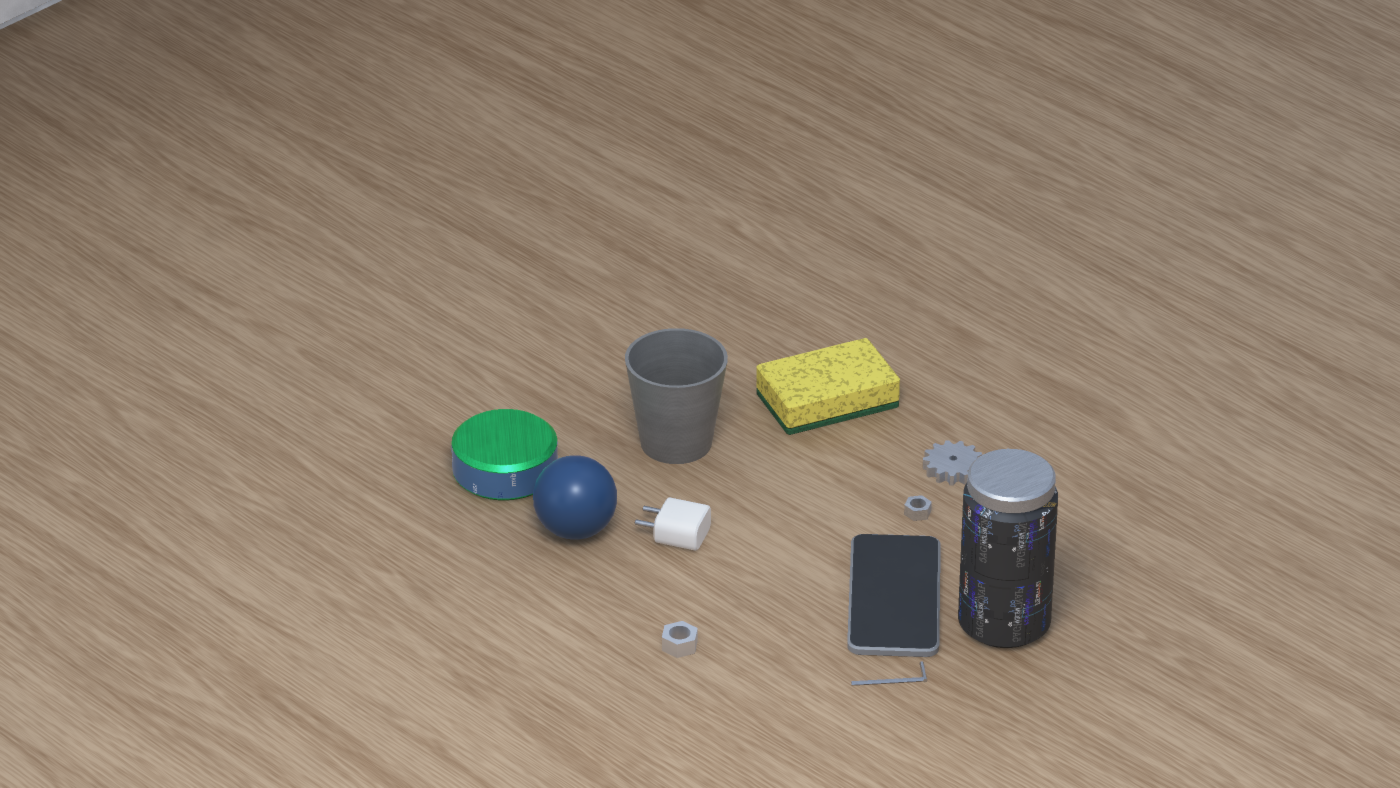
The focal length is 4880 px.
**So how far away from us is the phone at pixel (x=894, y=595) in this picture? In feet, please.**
12 ft.

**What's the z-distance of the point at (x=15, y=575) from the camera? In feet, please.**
13 ft.

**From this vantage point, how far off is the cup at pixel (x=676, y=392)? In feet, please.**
13 ft.

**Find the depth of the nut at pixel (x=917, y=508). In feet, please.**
13 ft.

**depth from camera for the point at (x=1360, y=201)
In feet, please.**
14 ft.

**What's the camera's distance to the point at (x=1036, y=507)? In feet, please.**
12 ft.

